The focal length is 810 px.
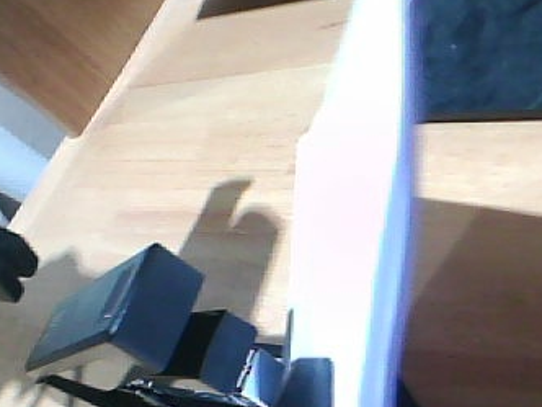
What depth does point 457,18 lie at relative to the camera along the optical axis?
33.4 cm

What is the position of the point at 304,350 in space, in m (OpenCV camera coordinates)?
(0.005, 0.023, 0.123)

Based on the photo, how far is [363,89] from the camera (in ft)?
0.368

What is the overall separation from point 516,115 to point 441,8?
0.078 m

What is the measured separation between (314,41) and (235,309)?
0.166 meters

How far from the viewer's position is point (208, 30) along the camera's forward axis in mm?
527

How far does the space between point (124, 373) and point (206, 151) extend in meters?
0.215

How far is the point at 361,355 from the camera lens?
9.1 cm

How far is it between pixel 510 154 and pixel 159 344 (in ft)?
0.460

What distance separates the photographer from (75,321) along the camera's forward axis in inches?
10.58

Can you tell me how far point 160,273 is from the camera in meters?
0.230

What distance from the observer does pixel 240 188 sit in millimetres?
403

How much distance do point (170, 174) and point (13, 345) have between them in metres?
0.125

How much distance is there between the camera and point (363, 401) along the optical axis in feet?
0.291

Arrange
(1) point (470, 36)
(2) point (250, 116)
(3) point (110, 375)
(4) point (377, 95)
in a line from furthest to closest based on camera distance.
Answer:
(2) point (250, 116), (1) point (470, 36), (3) point (110, 375), (4) point (377, 95)

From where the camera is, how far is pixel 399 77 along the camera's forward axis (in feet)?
0.322

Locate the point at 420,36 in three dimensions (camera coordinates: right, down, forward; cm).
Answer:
(6.3, -7.0, 33.6)

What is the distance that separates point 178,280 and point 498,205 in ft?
0.375

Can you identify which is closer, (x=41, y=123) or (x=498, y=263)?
(x=498, y=263)

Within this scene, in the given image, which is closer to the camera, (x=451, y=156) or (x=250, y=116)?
(x=451, y=156)

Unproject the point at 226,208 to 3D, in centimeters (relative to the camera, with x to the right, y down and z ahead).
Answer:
(-2.2, 0.3, 40.0)

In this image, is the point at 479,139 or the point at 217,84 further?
the point at 217,84

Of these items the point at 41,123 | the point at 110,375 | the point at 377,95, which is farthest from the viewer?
the point at 41,123
